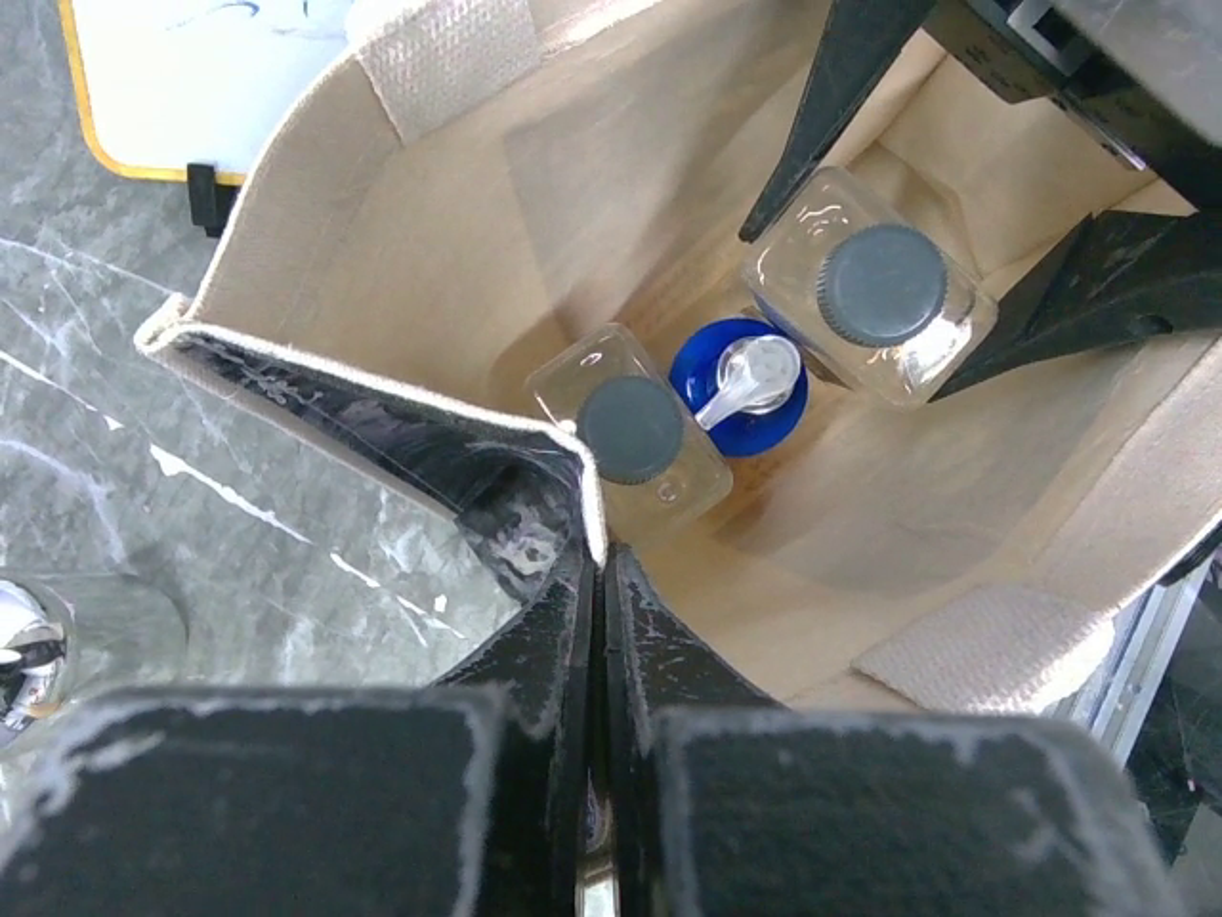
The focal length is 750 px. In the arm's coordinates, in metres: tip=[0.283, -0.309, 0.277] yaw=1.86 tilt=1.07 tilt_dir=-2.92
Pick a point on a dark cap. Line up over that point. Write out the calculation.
Dark cap: pixel (881, 291)
Going straight down, the gripper lands at: (564, 591)
Offset right in the picture ≈ 0.082 m
Offset up in the picture ≈ 0.081 m
Picture right, in the arm's axes = (cos(yaw), sin(yaw)) = (cos(1.86), sin(1.86)) = (-0.285, 0.958)
Picture up, in the arm's axes = (-sin(yaw), cos(yaw)) = (-0.958, -0.285)
Move = offset right · picture right + offset up · picture up = 0.082 · (-0.285, 0.958) + 0.081 · (-0.958, -0.285) = (-0.101, 0.055) m
New position = tip + move = (0.283, -0.309) + (-0.101, 0.055) = (0.182, -0.254) m
Distance to move = √((-0.101)² + 0.055²) = 0.115 m
Lined up before moving (within 0.02 m)? 0.115 ≥ 0.02, so no
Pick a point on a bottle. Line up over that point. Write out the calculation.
Bottle: pixel (842, 276)
Going straight down, the gripper lands at: (564, 591)
Offset right in the picture ≈ 0.071 m
Offset up in the picture ≈ 0.085 m
Picture right, in the arm's axes = (cos(yaw), sin(yaw)) = (cos(1.86), sin(1.86)) = (-0.285, 0.958)
Picture up, in the arm's axes = (-sin(yaw), cos(yaw)) = (-0.958, -0.285)
Move = offset right · picture right + offset up · picture up = 0.071 · (-0.285, 0.958) + 0.085 · (-0.958, -0.285) = (-0.102, 0.044) m
New position = tip + move = (0.283, -0.309) + (-0.102, 0.044) = (0.181, -0.265) m
Distance to move = √((-0.102)² + 0.044²) = 0.111 m
Lined up before moving (within 0.02 m)? 0.111 ≥ 0.02, so no
